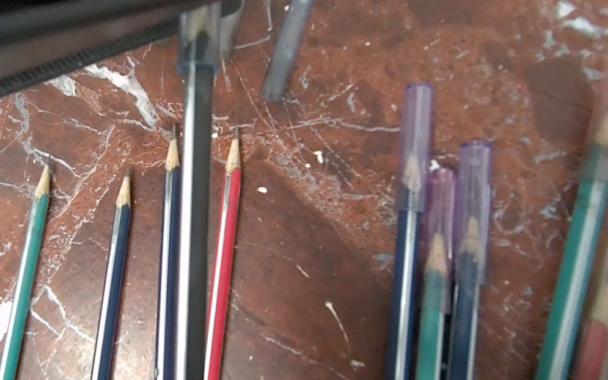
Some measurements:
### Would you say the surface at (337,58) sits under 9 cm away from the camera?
No.

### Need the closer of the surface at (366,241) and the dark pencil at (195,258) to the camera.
The dark pencil at (195,258) is the nearer one.

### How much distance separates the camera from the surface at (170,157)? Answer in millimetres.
About 170 mm.

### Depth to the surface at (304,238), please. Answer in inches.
I'd estimate 6.6 in.

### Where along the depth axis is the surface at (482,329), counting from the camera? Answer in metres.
Looks like 0.166 m.

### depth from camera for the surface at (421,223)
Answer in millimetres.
166 mm from the camera.

